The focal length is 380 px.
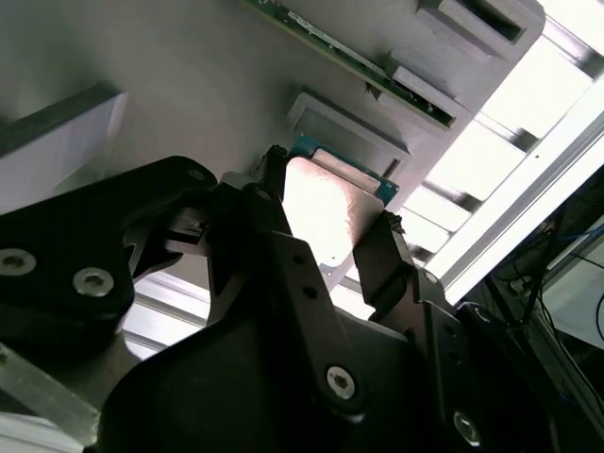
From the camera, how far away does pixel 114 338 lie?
2.60 inches

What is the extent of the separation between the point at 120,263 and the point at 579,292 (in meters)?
1.403

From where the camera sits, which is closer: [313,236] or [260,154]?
[313,236]

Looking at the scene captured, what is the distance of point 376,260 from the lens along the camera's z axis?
144 mm

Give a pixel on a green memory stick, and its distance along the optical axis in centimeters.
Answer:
[349,58], 14.3 centimeters

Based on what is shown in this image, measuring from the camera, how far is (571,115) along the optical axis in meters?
0.173

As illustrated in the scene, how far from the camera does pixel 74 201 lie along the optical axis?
7.8 centimetres

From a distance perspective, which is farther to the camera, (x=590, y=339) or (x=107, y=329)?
(x=590, y=339)

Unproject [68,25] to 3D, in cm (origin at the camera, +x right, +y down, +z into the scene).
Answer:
(-9.6, -8.3, 15.3)

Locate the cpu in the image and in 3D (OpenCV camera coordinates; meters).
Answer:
(321, 212), at (0.008, -0.005, 0.151)

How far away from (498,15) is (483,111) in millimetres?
52

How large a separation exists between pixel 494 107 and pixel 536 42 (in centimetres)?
2.9

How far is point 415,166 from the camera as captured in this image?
0.180 m

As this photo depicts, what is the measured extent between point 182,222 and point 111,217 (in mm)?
26

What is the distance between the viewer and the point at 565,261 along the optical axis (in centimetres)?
108.9

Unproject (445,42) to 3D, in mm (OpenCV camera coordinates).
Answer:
(59, -74, 151)

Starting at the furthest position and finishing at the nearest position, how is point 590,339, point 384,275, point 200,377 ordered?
point 590,339 > point 384,275 > point 200,377

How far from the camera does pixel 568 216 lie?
3.677 feet

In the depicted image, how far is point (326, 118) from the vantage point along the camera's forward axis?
6.24 inches
